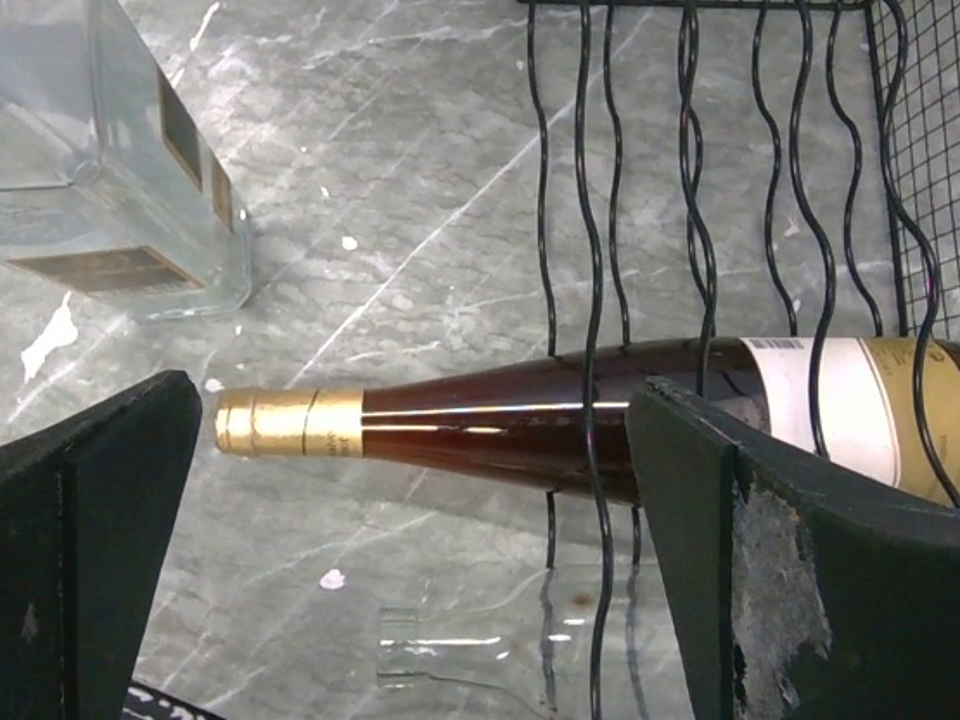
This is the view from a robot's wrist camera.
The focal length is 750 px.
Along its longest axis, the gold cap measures 0.06 m.
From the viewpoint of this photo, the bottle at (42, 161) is 0.18 m away.
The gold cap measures 0.03 m across.
